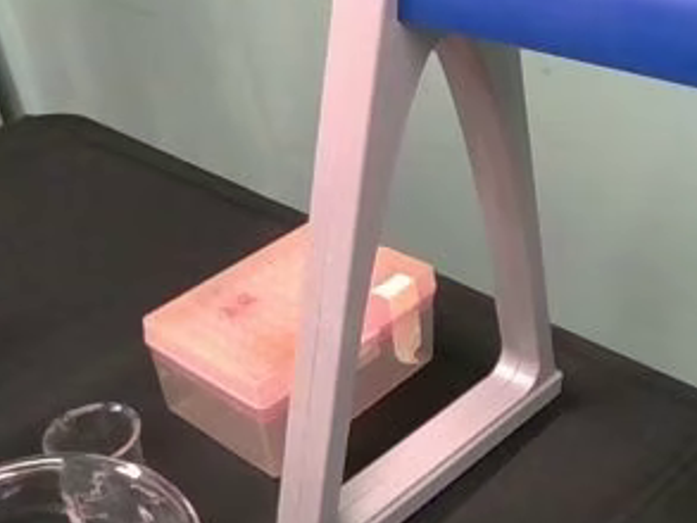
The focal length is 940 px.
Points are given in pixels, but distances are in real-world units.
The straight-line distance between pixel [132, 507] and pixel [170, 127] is 106.0 cm.
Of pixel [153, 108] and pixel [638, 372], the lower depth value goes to pixel [638, 372].
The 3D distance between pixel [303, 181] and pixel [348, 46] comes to 81.1 cm.
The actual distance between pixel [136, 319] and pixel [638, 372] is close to 26.9 cm.
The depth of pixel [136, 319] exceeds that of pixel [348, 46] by 23.7 cm.
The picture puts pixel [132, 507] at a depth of 25.7 cm.
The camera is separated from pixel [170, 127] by 127.2 cm.
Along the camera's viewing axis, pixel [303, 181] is 109.5 cm out.
